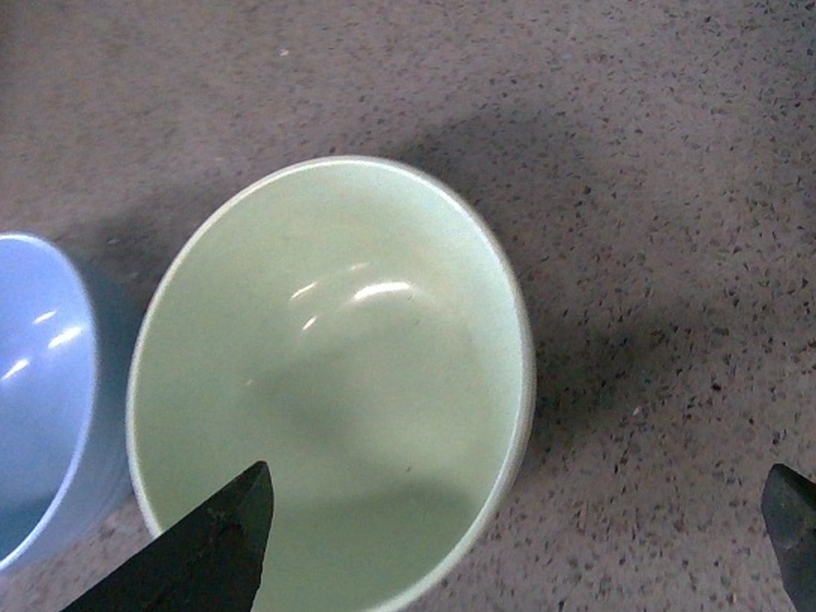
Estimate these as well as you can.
To back away from the blue bowl near 56,329, should the gripper move toward the right or left side of the image?
Answer: Right.
Suppose the blue bowl near 56,329 and a cup placed at the exact middle of the image trade positions. Which way does the blue bowl near 56,329 travel, right or left?
Answer: Right.
